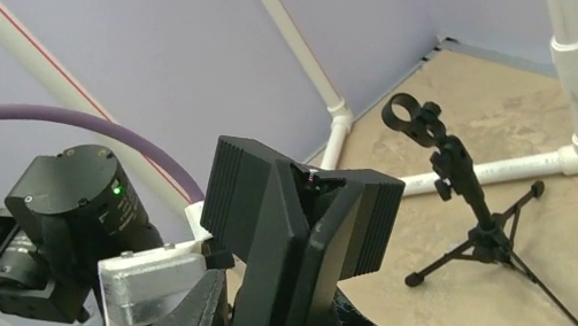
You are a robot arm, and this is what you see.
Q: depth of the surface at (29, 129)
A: 29.1 inches from the camera.
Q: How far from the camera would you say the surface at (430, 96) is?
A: Maybe 32.5 inches.
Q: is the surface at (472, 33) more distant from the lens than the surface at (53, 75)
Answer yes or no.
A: yes
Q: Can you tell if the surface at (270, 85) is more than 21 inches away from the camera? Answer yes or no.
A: yes
